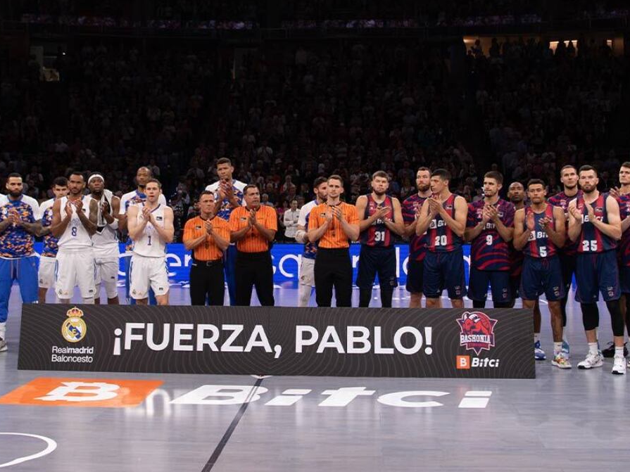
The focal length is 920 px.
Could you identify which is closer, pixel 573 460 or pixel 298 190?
pixel 573 460

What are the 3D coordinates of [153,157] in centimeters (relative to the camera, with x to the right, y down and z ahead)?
(-455, -220, 2577)

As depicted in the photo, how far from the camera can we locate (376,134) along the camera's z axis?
25.9 meters

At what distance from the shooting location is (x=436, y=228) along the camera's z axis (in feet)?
34.9

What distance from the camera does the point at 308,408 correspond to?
8.37m

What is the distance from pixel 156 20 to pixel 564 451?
1033 inches

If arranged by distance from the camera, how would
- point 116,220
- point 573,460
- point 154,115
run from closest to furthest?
point 573,460 < point 116,220 < point 154,115

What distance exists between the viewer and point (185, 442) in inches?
282

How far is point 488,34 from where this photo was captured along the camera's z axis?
2992 cm

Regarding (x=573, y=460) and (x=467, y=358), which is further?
(x=467, y=358)

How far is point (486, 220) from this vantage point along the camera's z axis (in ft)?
34.1

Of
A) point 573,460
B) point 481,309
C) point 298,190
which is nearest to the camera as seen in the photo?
point 573,460

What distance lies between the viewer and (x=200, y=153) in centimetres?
2534

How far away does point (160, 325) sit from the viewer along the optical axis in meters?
9.85

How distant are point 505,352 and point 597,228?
68.2 inches

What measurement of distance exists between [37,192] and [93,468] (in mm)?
18269

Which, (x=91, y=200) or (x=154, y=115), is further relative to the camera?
(x=154, y=115)

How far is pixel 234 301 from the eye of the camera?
1198 centimetres

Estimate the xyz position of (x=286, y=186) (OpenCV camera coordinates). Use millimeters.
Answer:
(-690, -1194, 21916)

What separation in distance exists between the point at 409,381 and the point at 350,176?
46.6 feet

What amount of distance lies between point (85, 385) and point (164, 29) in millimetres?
22930

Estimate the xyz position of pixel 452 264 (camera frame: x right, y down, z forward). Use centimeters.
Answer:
(159, 33, 1061)

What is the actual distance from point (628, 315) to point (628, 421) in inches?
103
